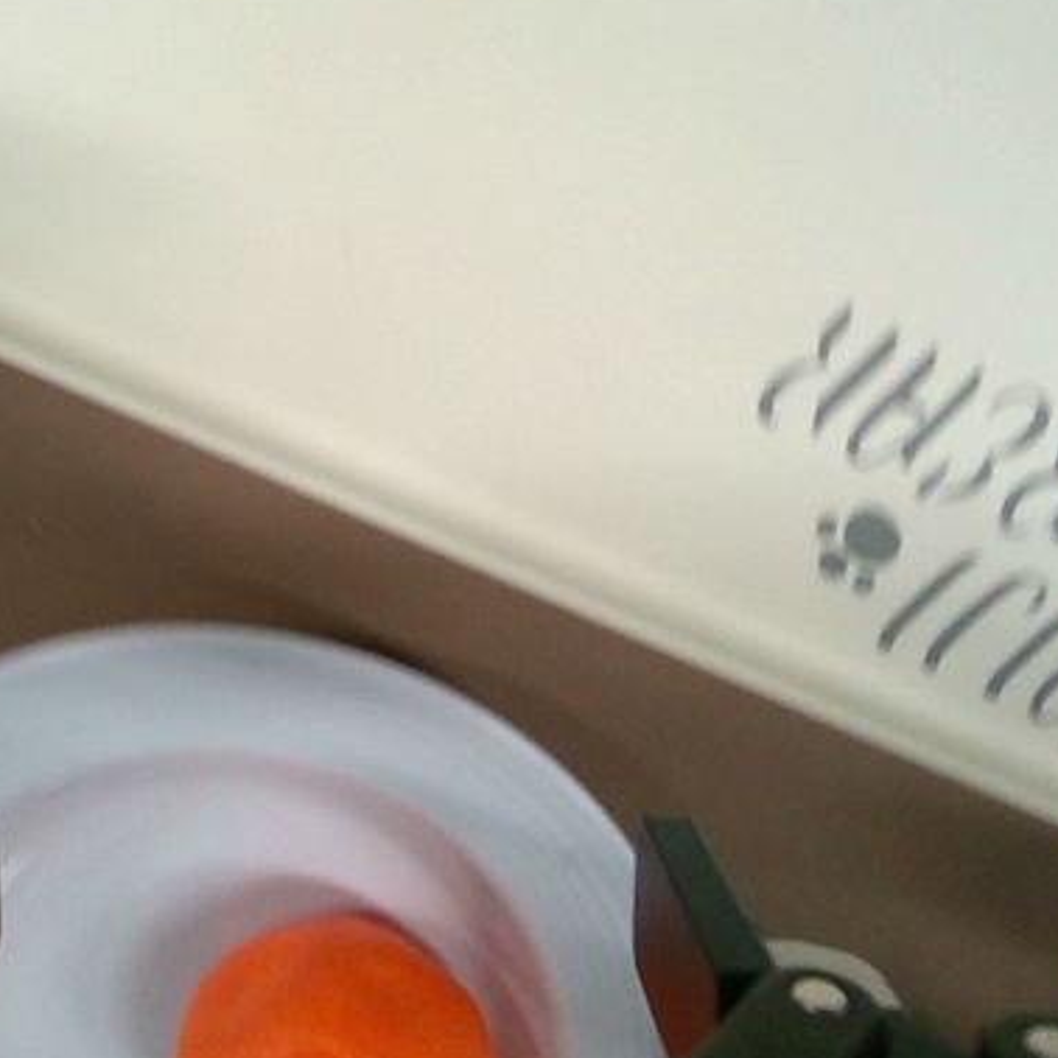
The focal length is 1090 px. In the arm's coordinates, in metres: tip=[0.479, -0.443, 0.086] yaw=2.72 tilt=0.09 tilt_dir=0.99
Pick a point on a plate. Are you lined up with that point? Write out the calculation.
Plate: at (200, 787)
Where the gripper would land: (341, 708)
Gap right in the image ~ -0.034 m
Gap up in the image ~ -0.026 m
Image right, in the arm's axes = (cos(yaw), sin(yaw)) = (cos(2.72), sin(2.72)) = (-0.912, 0.409)
Image up, in the arm's axes = (-sin(yaw), cos(yaw)) = (-0.409, -0.912)
Move = gap right * image right + gap up * image up = -0.034 * (-0.912, 0.409) + (-0.026) * (-0.409, -0.912) = (0.042, 0.010) m
Target = tip + move = (0.479, -0.443) + (0.042, 0.010) = (0.521, -0.433) m
Length of the move = sqrt(0.042**2 + 0.010**2) = 0.043 m
Lined up (within 0.02 m)? 0.043 >= 0.02, so no
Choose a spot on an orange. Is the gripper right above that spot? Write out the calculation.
Orange: at (326, 1023)
Where the gripper would land: (341, 708)
Gap right in the image ~ -0.005 m
Gap up in the image ~ -0.066 m
Image right, in the arm's axes = (cos(yaw), sin(yaw)) = (cos(2.72), sin(2.72)) = (-0.912, 0.409)
Image up, in the arm's axes = (-sin(yaw), cos(yaw)) = (-0.409, -0.912)
Move = gap right * image right + gap up * image up = -0.005 * (-0.912, 0.409) + (-0.066) * (-0.409, -0.912) = (0.032, 0.058) m
Target = tip + move = (0.479, -0.443) + (0.032, 0.058) = (0.511, -0.385) m
Length of the move = sqrt(0.032**2 + 0.058**2) = 0.066 m
Lined up (within 0.02 m)? 0.066 >= 0.02, so no
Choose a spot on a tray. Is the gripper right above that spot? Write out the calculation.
Tray: at (709, 205)
Where the gripper would land: (341, 708)
Gap right in the image ~ 0.081 m
Gap up in the image ~ 0.101 m
Image right, in the arm's axes = (cos(yaw), sin(yaw)) = (cos(2.72), sin(2.72)) = (-0.912, 0.409)
Image up, in the arm's axes = (-sin(yaw), cos(yaw)) = (-0.409, -0.912)
Move = gap right * image right + gap up * image up = 0.081 * (-0.912, 0.409) + 0.101 * (-0.409, -0.912) = (-0.115, -0.059) m
Target = tip + move = (0.479, -0.443) + (-0.115, -0.059) = (0.364, -0.502) m
Length of the move = sqrt((-0.115)**2 + (-0.059)**2) = 0.129 m
Lined up (within 0.02 m)? 0.129 >= 0.02, so no
